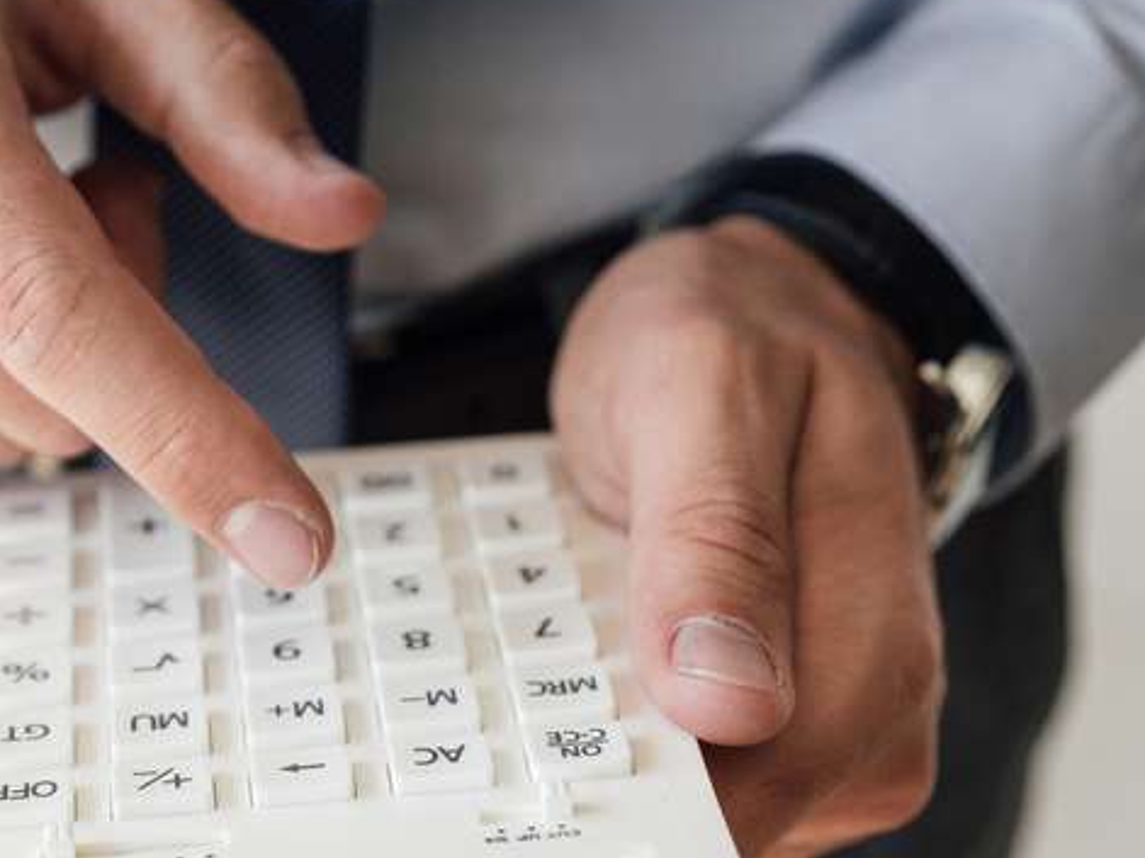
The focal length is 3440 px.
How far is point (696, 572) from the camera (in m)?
0.531
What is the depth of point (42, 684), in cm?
54.6
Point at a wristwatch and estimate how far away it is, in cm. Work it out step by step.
Location: (890, 292)
Edges: (745, 154), (1019, 460)
Apparent size = sqrt((1019 - 745)**2 + (460 - 154)**2) = 411 px
Actual size ~ 7.4 cm
Depth = focal length * actual size / apparent size = 3440 * 7.4 / 411 = 61.9 cm
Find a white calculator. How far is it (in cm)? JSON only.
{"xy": [300, 832], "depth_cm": 52.0}
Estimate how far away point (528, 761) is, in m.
0.530
